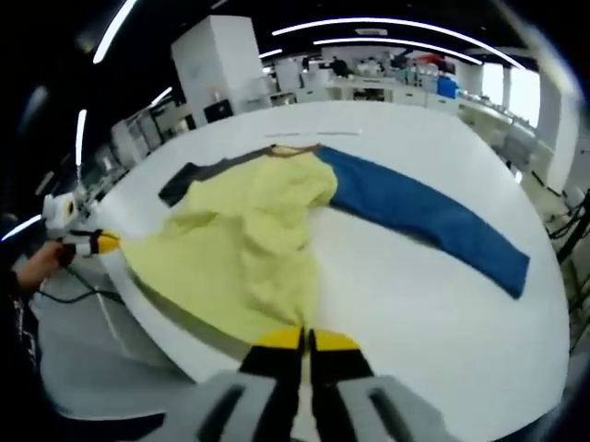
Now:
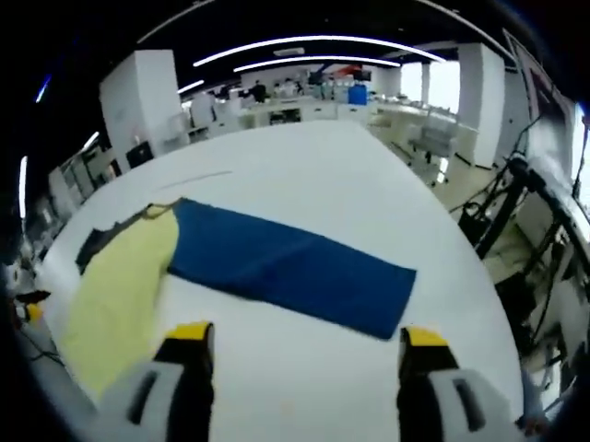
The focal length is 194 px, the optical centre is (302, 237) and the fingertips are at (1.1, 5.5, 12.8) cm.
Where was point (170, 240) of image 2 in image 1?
[323, 178]
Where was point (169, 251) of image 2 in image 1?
[326, 187]
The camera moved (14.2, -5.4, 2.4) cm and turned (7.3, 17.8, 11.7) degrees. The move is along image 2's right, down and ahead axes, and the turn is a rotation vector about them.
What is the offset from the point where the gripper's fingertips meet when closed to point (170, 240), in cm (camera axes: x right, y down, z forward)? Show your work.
Same point in image 1: (323, 178)
Lens distortion: too large to triangulate
Depth ≈ 26.2 cm
Right of the camera ≈ -21.5 cm
Down from the camera ≈ 0.6 cm
From the fingertips = (right, down, depth) − fingertips = (-21.5, 0.6, 26.2) − (1.1, 5.5, 12.8) = (-22.6, -4.9, 13.4) cm
Between the fingers? no
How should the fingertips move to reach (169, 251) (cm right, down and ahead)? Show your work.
Same point in image 1: (326, 187)
Lens distortion: too large to triangulate
Depth ≈ 24.1 cm
Right of the camera ≈ -20.0 cm
Down from the camera ≈ 2.2 cm
From the fingertips = (right, down, depth) − fingertips = (-20.0, 2.2, 24.1) − (1.1, 5.5, 12.8) = (-21.1, -3.3, 11.3) cm
Between the fingers? no
